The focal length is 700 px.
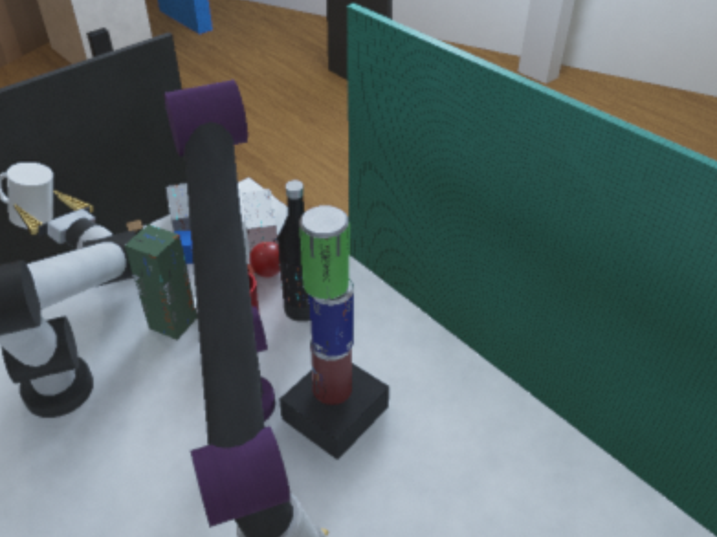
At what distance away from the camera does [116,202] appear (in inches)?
73.69

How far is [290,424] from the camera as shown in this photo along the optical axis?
118.4 cm

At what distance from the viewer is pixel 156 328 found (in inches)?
52.64

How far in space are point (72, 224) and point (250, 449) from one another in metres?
0.919

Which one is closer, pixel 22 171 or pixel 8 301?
pixel 8 301

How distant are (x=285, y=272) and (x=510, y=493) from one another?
21.29 inches

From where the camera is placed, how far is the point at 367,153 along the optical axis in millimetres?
1882

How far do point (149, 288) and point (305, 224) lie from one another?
47.2 centimetres

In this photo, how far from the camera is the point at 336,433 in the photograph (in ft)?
3.642

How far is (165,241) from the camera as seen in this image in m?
1.214

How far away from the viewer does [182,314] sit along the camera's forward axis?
1316 mm

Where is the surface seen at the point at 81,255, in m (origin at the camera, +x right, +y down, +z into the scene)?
(-0.478, -0.022, 1.173)

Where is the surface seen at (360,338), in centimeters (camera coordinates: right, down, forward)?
(0.2, 13.3, 134.0)

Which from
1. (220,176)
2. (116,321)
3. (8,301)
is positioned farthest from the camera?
(116,321)

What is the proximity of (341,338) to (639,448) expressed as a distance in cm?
90.5

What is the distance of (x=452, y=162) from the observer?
164.2 cm

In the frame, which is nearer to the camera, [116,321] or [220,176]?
[220,176]
